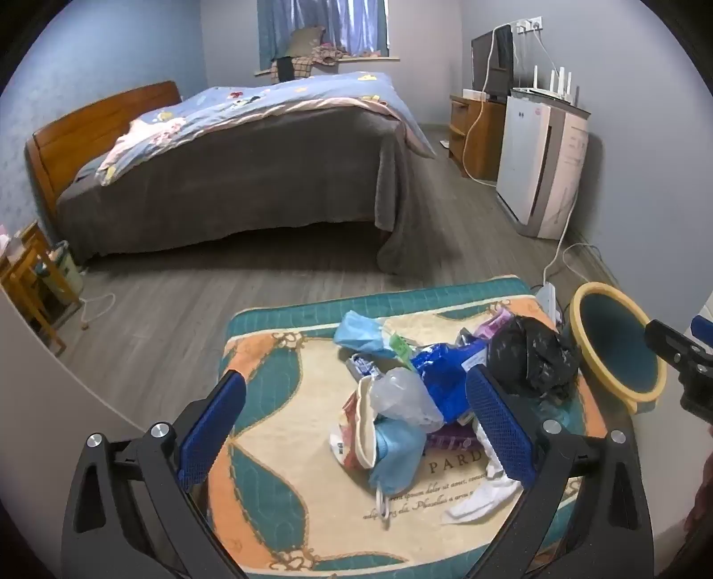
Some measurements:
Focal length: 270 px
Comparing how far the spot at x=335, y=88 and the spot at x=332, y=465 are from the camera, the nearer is the spot at x=332, y=465.
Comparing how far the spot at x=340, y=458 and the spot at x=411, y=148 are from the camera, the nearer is the spot at x=340, y=458.
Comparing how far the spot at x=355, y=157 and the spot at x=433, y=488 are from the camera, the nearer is the spot at x=433, y=488.
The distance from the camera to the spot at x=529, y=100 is 69.6 cm.
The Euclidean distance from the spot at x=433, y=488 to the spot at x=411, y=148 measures 78.9 cm.
